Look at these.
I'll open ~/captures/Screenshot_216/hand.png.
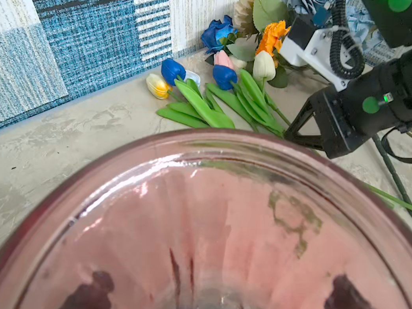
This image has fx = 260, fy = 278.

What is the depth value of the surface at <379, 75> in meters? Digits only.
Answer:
0.235
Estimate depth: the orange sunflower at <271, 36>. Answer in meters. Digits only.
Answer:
0.419
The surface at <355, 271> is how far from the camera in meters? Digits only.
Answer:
0.086
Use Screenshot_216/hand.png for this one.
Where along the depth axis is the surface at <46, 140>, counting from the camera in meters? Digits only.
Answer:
0.368
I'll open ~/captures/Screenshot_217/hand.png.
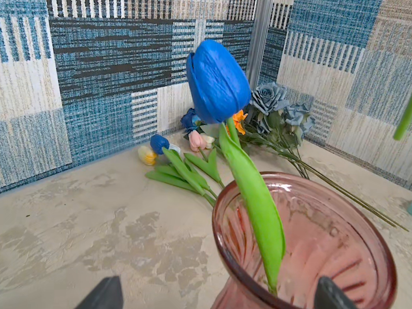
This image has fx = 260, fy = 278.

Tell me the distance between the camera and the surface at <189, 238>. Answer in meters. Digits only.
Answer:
0.415
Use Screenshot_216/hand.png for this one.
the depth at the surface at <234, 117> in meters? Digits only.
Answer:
0.415
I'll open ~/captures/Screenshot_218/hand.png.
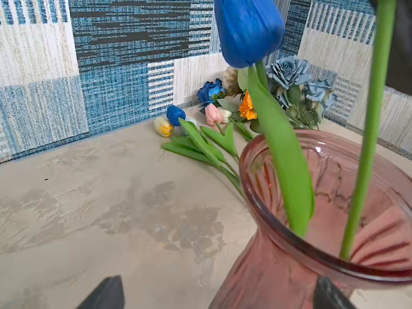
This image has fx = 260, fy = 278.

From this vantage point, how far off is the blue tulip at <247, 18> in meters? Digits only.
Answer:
0.116
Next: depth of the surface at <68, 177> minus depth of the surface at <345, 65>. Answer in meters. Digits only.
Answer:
-0.249
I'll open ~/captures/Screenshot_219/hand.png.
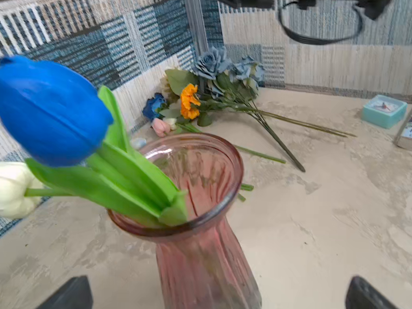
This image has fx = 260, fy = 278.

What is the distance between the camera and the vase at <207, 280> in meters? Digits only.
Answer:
0.216
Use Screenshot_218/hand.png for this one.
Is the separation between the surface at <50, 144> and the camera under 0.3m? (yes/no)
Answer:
No.
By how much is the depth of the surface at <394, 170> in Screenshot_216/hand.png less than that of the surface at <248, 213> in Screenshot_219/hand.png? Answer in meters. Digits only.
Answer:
0.080
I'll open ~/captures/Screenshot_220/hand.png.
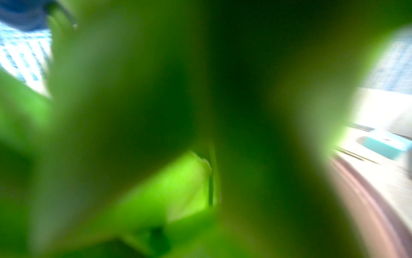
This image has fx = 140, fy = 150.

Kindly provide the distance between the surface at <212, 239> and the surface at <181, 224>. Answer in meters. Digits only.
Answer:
0.021
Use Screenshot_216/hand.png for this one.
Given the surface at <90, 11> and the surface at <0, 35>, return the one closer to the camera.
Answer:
surface at <0, 35>
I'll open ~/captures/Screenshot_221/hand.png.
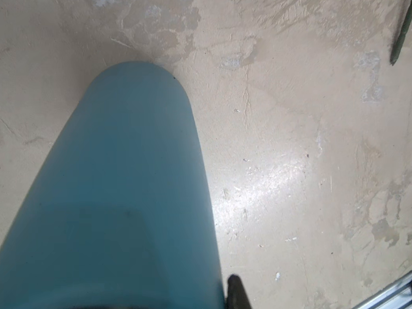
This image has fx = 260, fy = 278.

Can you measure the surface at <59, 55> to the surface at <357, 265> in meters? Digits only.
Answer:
0.425
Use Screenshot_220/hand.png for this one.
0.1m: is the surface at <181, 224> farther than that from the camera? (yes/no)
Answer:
No.
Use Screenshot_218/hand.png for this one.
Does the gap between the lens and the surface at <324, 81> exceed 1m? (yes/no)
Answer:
No.
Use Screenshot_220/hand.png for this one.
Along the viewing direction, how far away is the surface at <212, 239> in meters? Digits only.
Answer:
0.068
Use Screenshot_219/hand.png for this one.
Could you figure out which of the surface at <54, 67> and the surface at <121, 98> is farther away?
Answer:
surface at <121, 98>
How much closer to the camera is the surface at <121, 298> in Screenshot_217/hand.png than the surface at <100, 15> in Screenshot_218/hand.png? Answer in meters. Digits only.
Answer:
0.368
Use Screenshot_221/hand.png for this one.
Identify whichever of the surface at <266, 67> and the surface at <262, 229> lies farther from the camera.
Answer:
surface at <262, 229>
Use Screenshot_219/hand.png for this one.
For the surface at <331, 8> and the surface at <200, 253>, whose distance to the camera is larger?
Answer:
surface at <331, 8>
